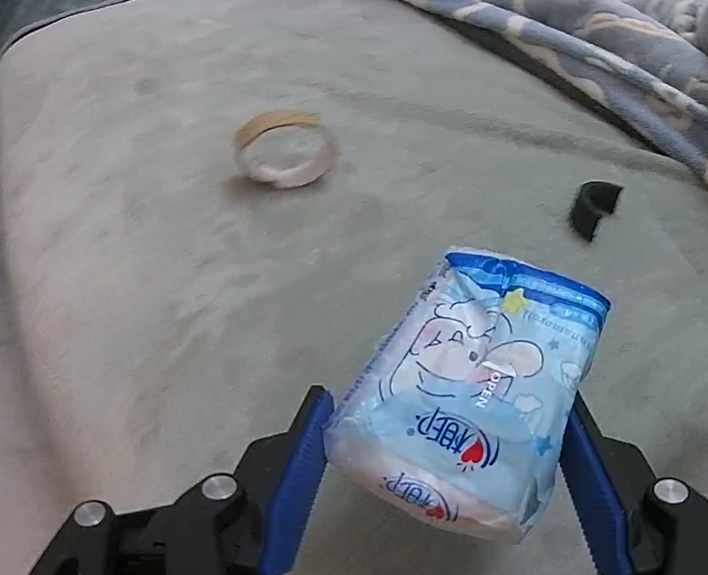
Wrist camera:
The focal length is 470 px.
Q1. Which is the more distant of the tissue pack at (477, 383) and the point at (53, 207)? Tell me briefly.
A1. the point at (53, 207)

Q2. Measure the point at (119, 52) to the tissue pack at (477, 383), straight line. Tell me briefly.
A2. Somewhere around 53.3 cm.

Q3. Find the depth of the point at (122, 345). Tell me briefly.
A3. 20.0 cm.

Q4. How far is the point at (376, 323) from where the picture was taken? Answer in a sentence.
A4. The camera is 20.6 cm from the point at (376, 323).

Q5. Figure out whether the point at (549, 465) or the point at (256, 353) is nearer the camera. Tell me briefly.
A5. The point at (549, 465).

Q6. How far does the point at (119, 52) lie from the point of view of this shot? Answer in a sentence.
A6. It's roughly 44.0 cm from the lens.

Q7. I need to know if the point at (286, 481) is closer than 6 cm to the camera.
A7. No

